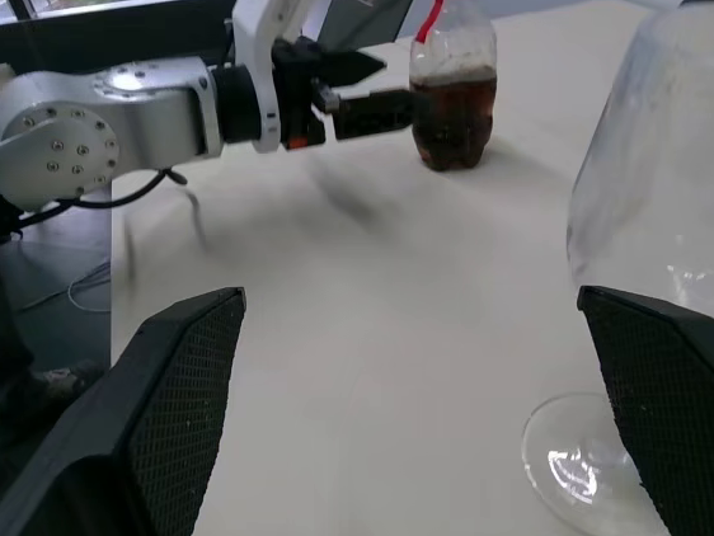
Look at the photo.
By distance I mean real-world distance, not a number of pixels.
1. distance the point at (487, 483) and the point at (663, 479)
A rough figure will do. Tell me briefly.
I get 15 centimetres.
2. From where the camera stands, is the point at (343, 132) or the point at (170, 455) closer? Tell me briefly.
The point at (170, 455), I think.
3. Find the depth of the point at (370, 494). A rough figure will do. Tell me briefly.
Estimated at 22 centimetres.
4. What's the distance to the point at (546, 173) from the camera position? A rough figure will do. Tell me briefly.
I'd say 39 centimetres.
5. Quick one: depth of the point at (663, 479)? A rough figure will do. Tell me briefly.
Looks like 8 centimetres.
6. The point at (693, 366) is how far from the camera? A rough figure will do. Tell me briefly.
Maybe 7 centimetres.
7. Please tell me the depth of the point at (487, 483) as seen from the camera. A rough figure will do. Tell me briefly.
22 centimetres or so.
